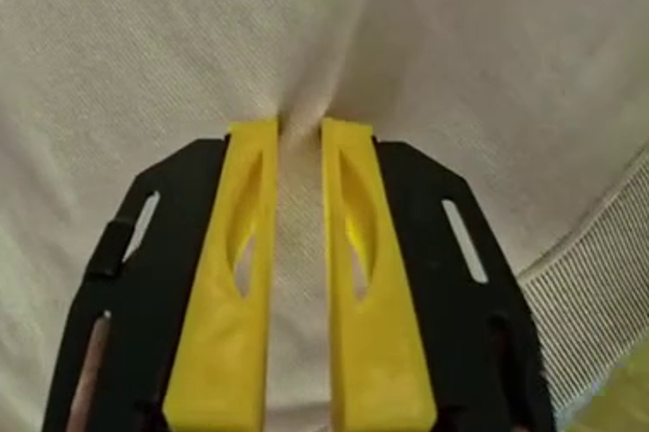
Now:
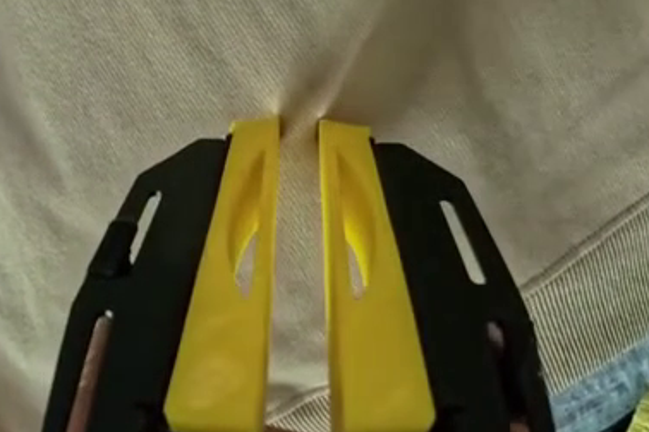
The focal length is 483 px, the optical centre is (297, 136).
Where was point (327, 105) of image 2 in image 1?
[326, 102]
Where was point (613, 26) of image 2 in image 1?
out of view
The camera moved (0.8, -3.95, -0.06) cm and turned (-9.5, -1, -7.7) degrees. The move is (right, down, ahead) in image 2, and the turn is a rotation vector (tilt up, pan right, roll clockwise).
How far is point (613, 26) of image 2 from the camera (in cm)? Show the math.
In image 1: out of view, so can't triangulate
Depth by eye: about 19.8 cm
